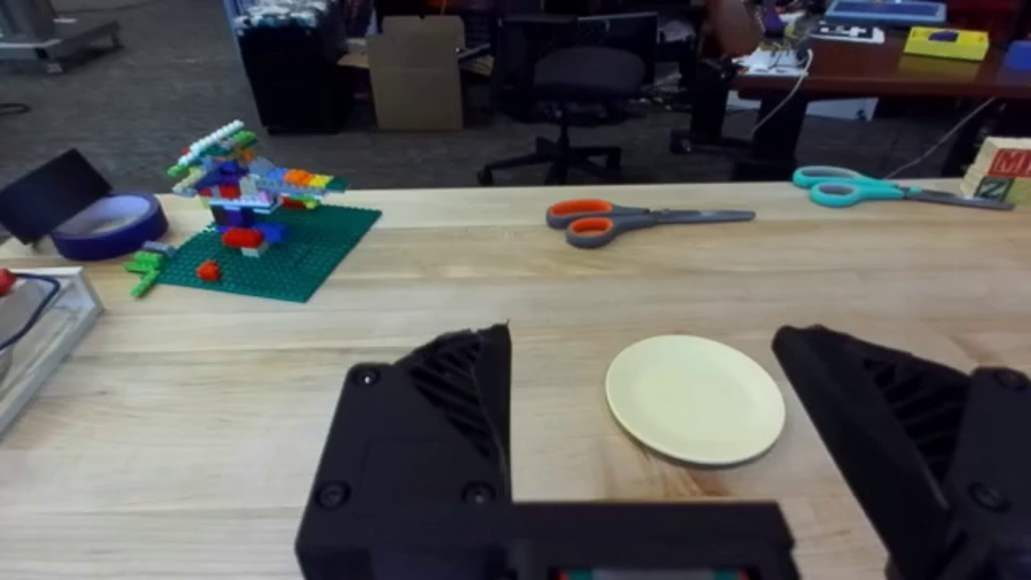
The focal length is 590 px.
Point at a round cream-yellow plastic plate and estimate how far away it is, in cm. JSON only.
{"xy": [696, 400], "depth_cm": 39.2}
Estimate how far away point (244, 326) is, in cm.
46.9
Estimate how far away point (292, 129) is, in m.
3.160
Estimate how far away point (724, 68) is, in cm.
137.7
